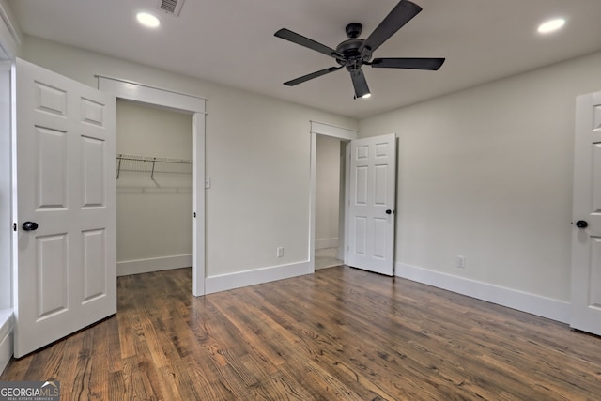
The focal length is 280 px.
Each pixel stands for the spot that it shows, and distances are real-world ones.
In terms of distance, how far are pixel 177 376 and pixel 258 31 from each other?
2553 mm

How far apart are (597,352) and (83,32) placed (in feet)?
15.5

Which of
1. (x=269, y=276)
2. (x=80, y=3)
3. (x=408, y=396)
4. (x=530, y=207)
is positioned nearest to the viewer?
(x=408, y=396)

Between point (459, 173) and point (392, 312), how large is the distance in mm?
1901

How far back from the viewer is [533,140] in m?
2.83

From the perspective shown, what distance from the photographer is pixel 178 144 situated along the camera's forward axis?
175 inches

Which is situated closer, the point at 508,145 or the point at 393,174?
the point at 508,145

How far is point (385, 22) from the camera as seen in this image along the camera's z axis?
1584 millimetres

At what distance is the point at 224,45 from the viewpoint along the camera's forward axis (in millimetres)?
2439

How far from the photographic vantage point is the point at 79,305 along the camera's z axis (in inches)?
90.4

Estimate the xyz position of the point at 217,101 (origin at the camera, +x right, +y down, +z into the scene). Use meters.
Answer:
(-0.98, -1.16, 3.27)

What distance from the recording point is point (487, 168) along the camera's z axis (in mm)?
3170

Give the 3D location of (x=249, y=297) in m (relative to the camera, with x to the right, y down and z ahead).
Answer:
(-0.58, 1.10, 3.15)

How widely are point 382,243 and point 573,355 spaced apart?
2276 millimetres

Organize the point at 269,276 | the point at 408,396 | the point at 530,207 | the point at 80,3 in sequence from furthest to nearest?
the point at 269,276 → the point at 530,207 → the point at 80,3 → the point at 408,396

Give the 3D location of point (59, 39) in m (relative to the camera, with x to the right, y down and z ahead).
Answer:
(-2.04, -1.36, 2.35)

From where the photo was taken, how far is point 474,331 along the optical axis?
2428mm

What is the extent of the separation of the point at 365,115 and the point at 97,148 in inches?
141

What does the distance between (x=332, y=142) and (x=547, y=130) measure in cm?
384

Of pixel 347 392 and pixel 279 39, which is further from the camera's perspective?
pixel 279 39

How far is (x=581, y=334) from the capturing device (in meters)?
2.38

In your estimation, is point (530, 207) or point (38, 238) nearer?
point (38, 238)

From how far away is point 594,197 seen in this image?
2385mm
